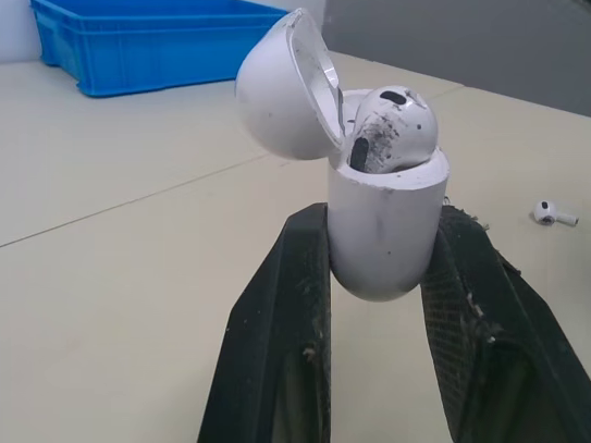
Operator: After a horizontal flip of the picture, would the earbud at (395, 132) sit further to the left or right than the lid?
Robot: Left.
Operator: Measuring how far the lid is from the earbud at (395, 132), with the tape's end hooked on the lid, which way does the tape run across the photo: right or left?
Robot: Right.
